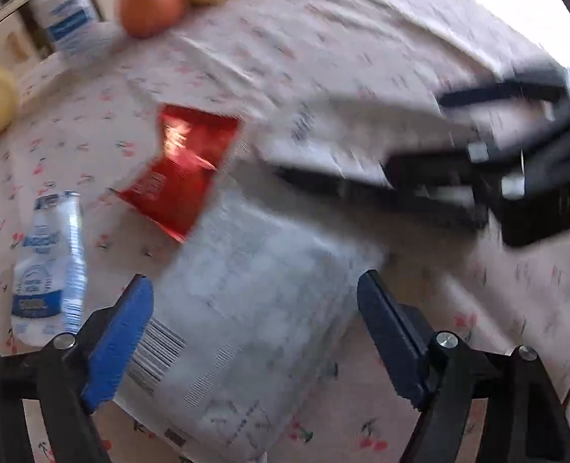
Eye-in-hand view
- Estimate how far from the lens the point at <84, 53> is. Tell me briefly.
- Around 222 millimeters.
- Estimate how far from the lens the point at <168, 377> is. Tell me briefly.
- Around 114 millimeters.
- Estimate how far from the lens the point at <405, 238> is. Tell me briefly.
- Around 158 millimeters.
- Estimate how far from the lens the point at <343, 319> is. Tell me briefly.
- Around 128 millimeters.
- Estimate how far from the lens the point at <201, 226> is. Tell me briefly.
- Around 147 millimeters.
- Estimate how far from the lens the point at <511, 150> is. Tell me briefly.
- Around 77 millimeters.
- Report the depth value at the point at <122, 230>. Answer in a sentence.
- I'd estimate 168 millimeters.
